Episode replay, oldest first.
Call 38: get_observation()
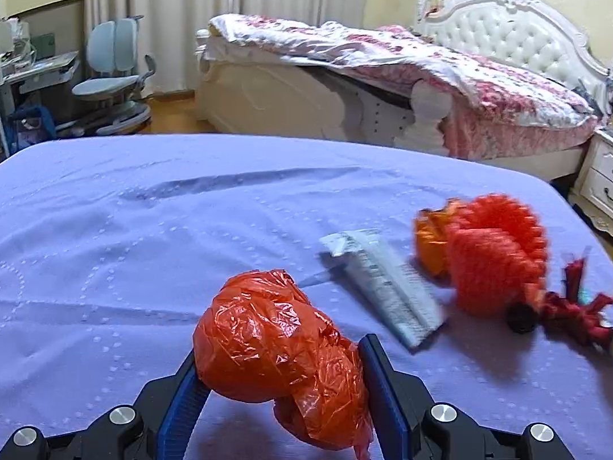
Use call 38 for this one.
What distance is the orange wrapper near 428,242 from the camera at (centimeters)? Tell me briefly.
About 21.5 cm.

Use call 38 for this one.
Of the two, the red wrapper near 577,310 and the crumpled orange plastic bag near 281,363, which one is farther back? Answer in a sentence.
It would be the red wrapper.

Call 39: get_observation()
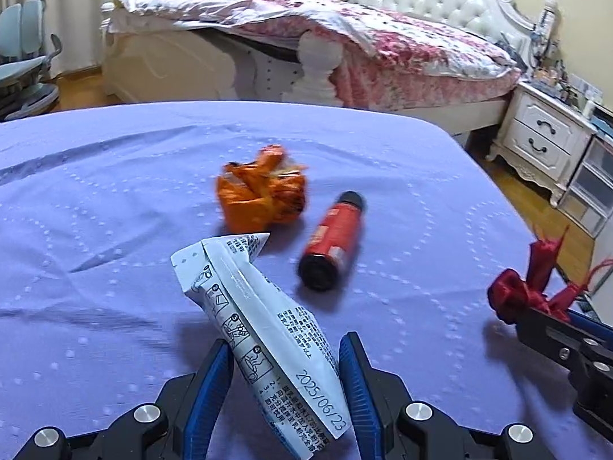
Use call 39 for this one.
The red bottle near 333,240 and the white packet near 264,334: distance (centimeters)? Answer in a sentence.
My estimate is 7.8 cm.

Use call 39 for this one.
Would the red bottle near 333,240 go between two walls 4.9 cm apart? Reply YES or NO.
YES.

